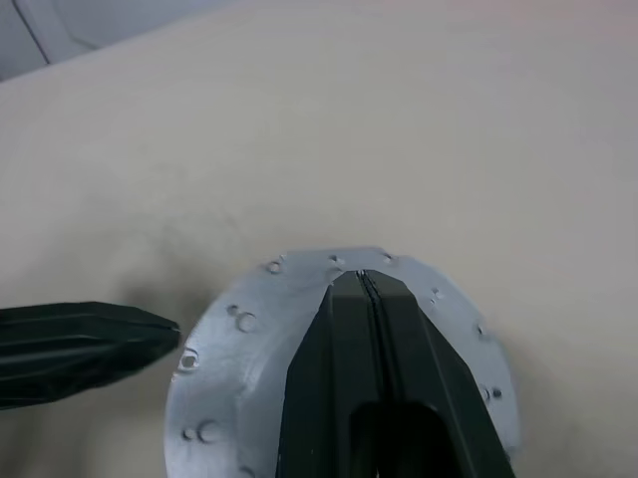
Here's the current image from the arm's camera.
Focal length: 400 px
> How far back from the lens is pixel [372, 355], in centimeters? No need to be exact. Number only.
6
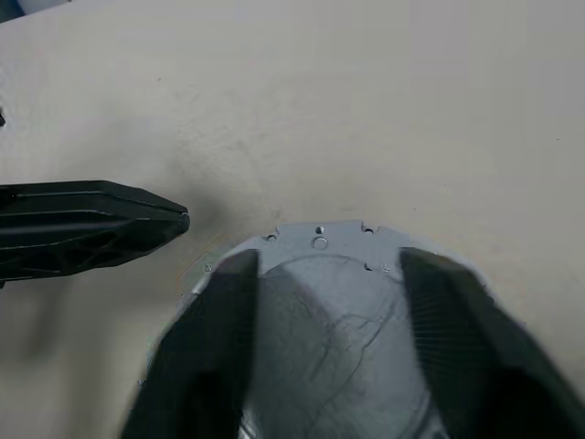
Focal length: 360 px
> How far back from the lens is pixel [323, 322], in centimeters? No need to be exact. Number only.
9
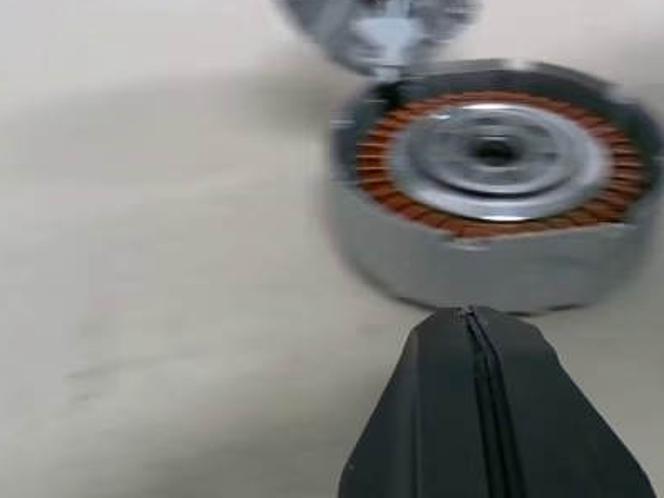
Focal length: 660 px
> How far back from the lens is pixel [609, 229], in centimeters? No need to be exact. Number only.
14
